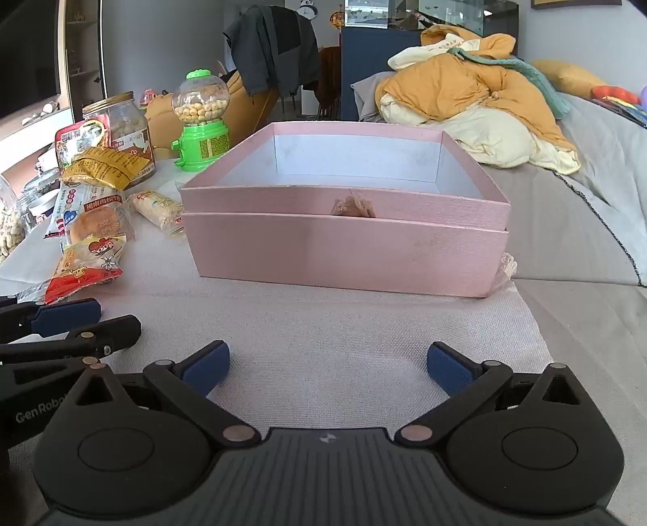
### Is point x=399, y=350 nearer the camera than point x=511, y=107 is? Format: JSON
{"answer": true}

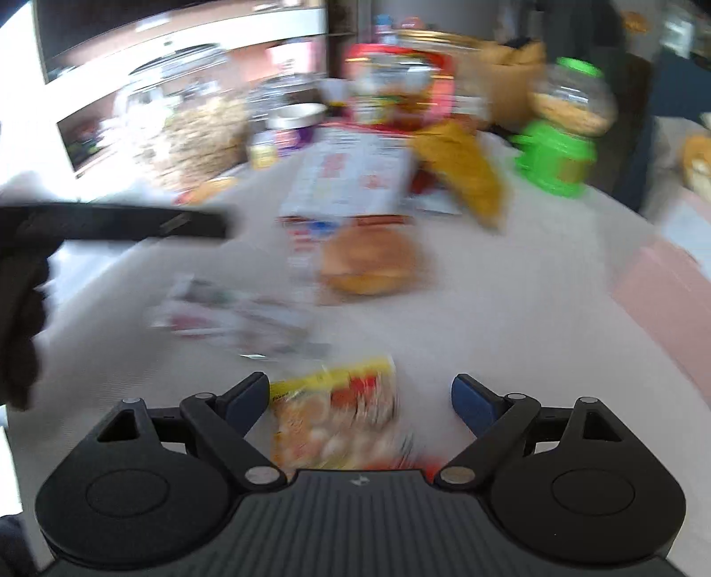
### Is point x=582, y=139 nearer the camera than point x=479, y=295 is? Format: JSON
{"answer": false}

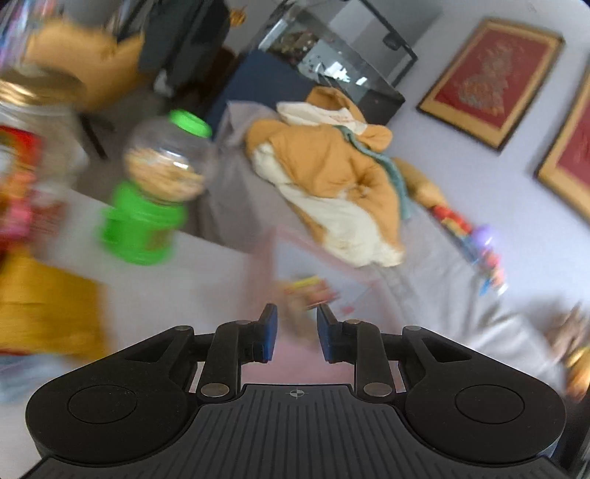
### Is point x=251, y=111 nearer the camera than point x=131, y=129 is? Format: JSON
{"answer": true}

